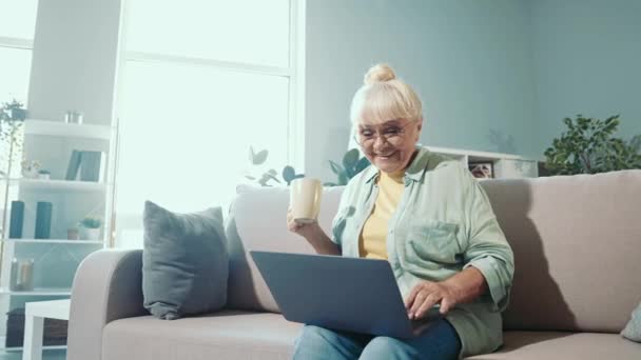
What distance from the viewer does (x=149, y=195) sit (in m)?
3.68

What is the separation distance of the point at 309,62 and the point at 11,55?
208 centimetres

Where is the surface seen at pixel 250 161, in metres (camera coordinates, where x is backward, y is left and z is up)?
(-3.89, 0.53, 0.14)

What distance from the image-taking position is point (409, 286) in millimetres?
1160

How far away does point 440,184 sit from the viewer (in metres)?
1.20

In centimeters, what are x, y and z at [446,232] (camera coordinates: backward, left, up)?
(-114, -28, -12)

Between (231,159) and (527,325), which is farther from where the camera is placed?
(231,159)

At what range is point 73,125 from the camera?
10.4 feet

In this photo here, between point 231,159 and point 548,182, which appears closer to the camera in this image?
point 548,182

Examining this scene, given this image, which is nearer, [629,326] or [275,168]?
[629,326]

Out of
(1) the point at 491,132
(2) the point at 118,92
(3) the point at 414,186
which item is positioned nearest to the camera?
(3) the point at 414,186

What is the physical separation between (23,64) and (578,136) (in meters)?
3.98

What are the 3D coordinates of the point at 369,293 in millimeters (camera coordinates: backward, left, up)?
(-910, -86, -200)

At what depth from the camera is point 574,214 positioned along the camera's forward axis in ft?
4.45

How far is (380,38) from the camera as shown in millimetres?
4242

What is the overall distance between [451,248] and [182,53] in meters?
3.29

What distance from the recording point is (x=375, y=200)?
52.4 inches

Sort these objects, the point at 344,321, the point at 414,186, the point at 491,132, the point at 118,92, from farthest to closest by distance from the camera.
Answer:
the point at 491,132
the point at 118,92
the point at 414,186
the point at 344,321

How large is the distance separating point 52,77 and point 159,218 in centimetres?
233

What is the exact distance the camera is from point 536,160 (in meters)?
4.11

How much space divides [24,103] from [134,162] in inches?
30.7

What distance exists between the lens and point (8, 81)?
11.5 ft

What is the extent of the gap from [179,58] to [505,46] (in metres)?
2.90
